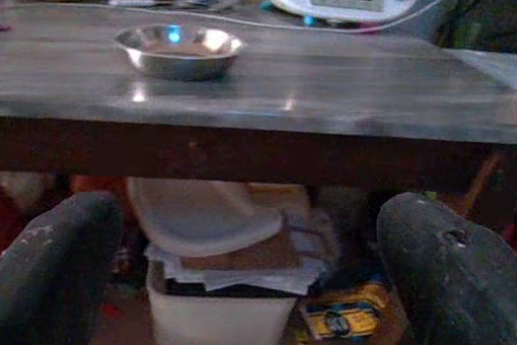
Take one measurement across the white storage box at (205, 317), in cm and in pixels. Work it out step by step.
Real span ~ 29.5 cm
Edges: (149, 302), (281, 337)
Span in pixels = sqrt((281 - 149)**2 + (337 - 302)**2) = 137 px
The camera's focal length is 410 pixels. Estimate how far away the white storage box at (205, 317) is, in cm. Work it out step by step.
Depth = focal length * real span / span in pixels = 410 * 29.5 / 137 = 88.3 cm
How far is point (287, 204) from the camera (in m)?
0.92
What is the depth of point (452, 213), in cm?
8.3
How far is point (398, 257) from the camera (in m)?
0.09
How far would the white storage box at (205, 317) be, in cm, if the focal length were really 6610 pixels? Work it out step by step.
Depth = focal length * real span / span in pixels = 6610 * 29.5 / 137 = 1423.3 cm
